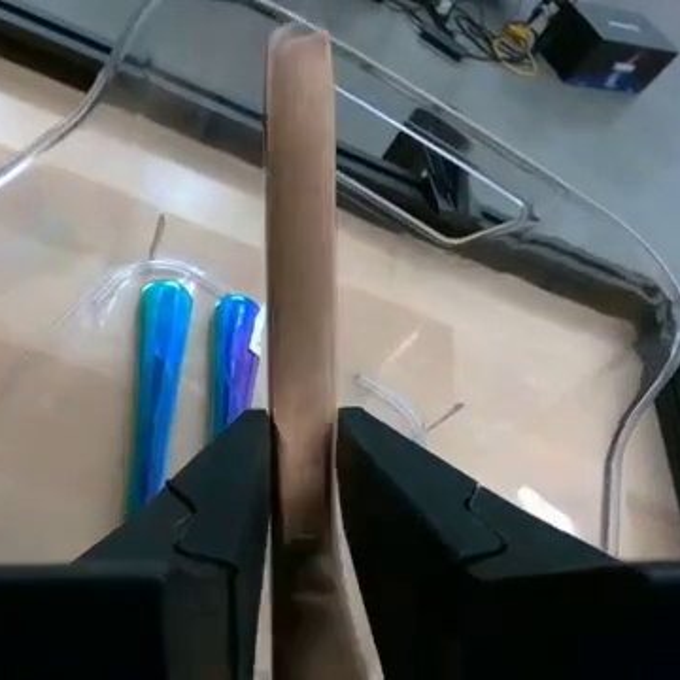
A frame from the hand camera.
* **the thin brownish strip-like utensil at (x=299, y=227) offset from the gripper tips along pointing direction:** 0.006 metres
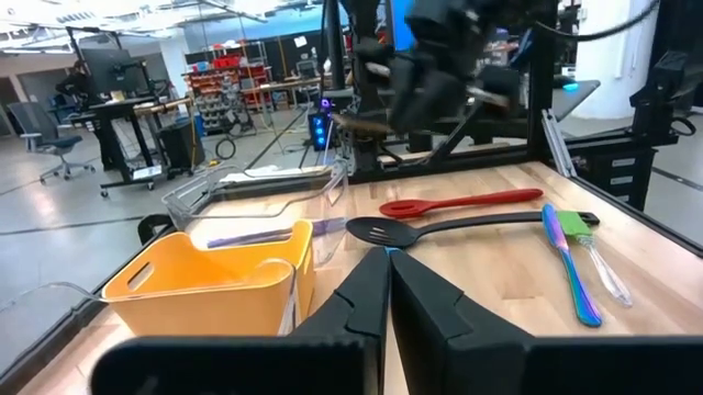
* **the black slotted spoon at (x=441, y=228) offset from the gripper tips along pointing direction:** 0.354 metres
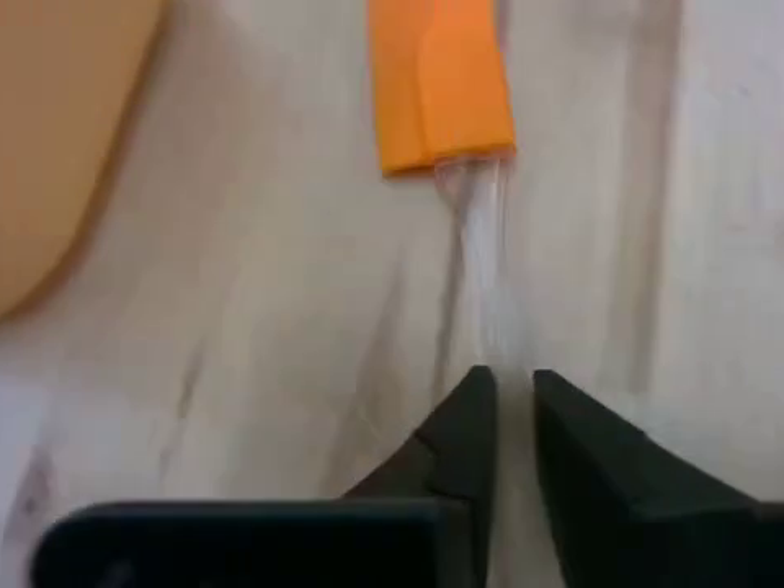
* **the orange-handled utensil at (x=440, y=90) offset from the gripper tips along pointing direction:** 0.030 metres
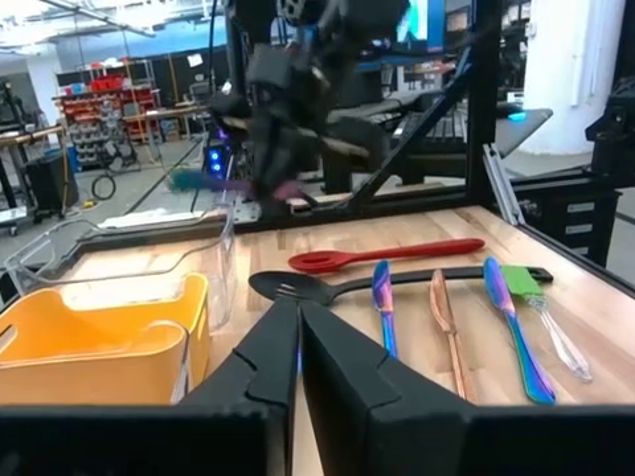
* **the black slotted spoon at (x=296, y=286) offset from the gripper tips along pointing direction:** 0.381 metres
